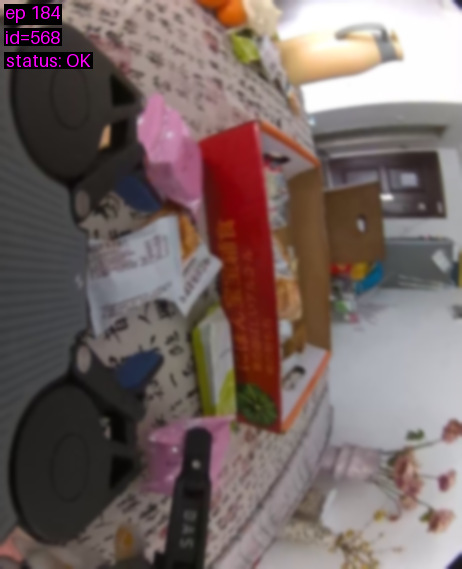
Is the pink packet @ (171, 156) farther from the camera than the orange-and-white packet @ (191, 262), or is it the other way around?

The orange-and-white packet is the more distant one.

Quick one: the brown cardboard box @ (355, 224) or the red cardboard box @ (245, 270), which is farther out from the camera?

The brown cardboard box, I'd say.

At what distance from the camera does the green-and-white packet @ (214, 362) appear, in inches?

Roughly 9.1 in.

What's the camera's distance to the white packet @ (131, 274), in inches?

The camera is 6.2 in from the white packet @ (131, 274).

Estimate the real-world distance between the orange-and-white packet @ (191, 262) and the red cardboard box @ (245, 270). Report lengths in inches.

Somewhere around 1.9 in.

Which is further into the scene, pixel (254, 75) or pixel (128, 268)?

Pixel (254, 75) is farther.

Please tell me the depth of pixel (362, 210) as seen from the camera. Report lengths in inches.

Looks like 41.1 in.

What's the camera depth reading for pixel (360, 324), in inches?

The depth is 75.2 in.

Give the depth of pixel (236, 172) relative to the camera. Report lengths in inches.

8.6 in.

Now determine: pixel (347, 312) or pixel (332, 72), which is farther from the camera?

That's pixel (347, 312).

